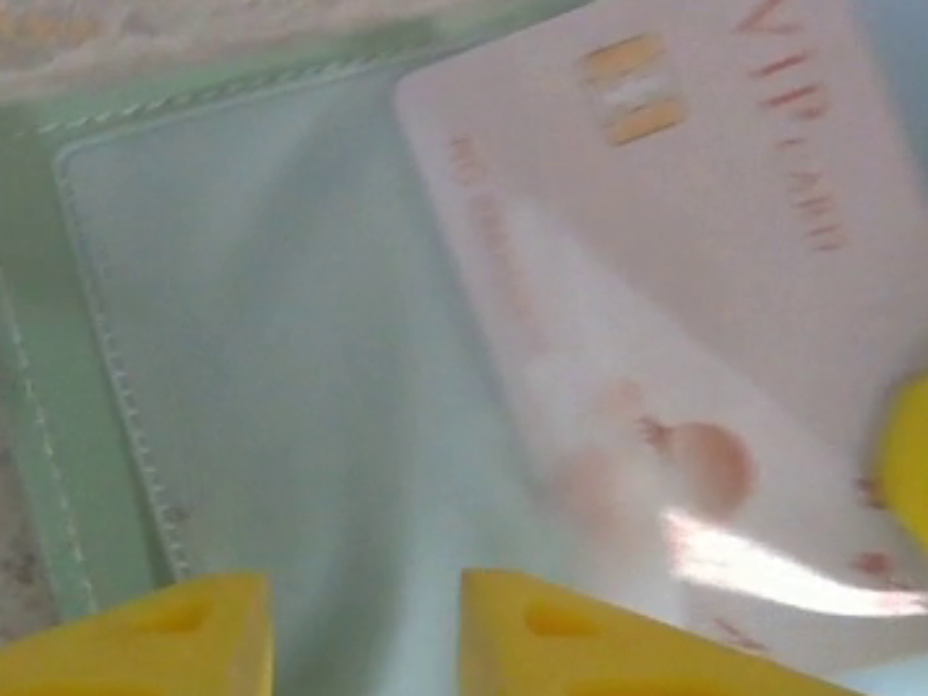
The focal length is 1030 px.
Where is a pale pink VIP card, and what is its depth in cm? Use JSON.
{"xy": [686, 215], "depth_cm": 12.8}
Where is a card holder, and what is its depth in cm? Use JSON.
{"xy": [241, 363], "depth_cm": 11.8}
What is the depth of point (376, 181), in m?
0.122
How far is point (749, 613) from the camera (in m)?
0.126
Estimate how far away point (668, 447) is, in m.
0.126
